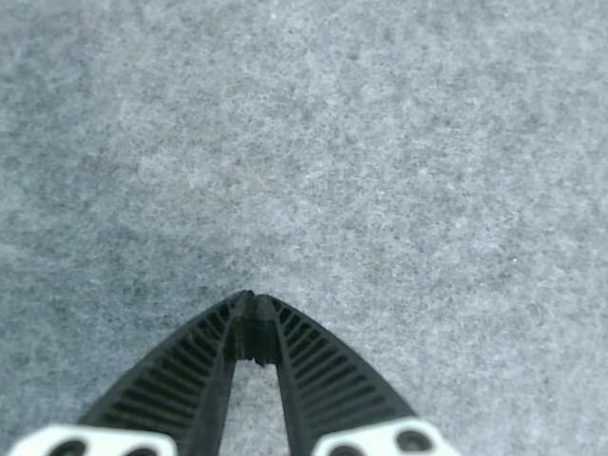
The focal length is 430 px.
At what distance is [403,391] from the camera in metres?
0.134

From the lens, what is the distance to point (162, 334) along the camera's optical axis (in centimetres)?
13.3

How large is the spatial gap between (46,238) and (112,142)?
0.119 feet

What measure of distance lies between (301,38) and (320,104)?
0.024m

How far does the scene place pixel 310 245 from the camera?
0.139m

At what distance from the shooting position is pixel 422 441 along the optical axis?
74mm

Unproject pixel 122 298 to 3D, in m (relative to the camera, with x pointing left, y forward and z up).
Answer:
(0.054, 0.133, -0.023)

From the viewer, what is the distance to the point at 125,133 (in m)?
0.141

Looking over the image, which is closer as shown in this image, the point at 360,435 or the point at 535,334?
the point at 360,435

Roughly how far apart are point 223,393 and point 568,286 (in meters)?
0.115

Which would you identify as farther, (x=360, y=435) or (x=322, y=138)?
(x=322, y=138)

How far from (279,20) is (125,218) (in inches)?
3.33

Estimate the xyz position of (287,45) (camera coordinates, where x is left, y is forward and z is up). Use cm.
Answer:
(0.3, 14.8, 6.1)

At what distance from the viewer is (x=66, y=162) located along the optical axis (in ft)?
0.453

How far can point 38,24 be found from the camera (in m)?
0.145

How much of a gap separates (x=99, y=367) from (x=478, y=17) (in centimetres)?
17.2

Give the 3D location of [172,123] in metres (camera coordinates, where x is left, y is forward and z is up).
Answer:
(0.041, 0.142, 0.033)

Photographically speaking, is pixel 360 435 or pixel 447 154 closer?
pixel 360 435

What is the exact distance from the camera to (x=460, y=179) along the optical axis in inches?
5.71

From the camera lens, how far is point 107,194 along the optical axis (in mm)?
137

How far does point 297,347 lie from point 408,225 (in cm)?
6.2
